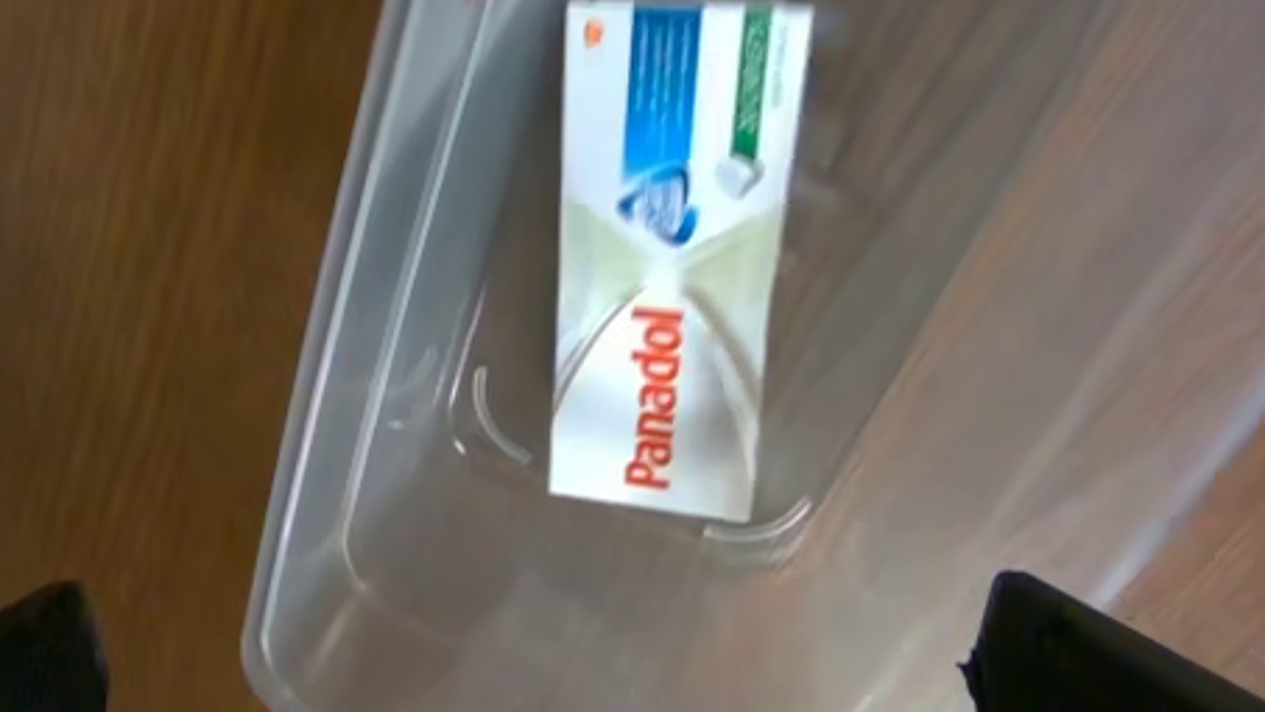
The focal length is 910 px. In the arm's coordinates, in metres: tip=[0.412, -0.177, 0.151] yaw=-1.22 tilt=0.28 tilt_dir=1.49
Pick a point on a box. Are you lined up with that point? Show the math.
Box: at (671, 252)
Spot straight below the gripper: (683, 275)
Error right in the picture ≈ -0.002 m
Error up in the picture ≈ 0.005 m
Picture right, in the arm's axes = (cos(yaw), sin(yaw)) = (cos(-1.22), sin(-1.22)) = (0.344, -0.939)
Picture up, in the arm's axes = (-sin(yaw), cos(yaw)) = (0.939, 0.344)
Move = error right * picture right + error up * picture up = -0.002 * (0.344, -0.939) + 0.005 * (0.939, 0.344) = (0.004, 0.004) m
New position = tip + move = (0.412, -0.177) + (0.004, 0.004) = (0.416, -0.173) m
Length of the move = sqrt(0.004^2 + 0.004^2) = 0.006 m
Lined up (within 0.02 m)? 0.006 < 0.02, so yes
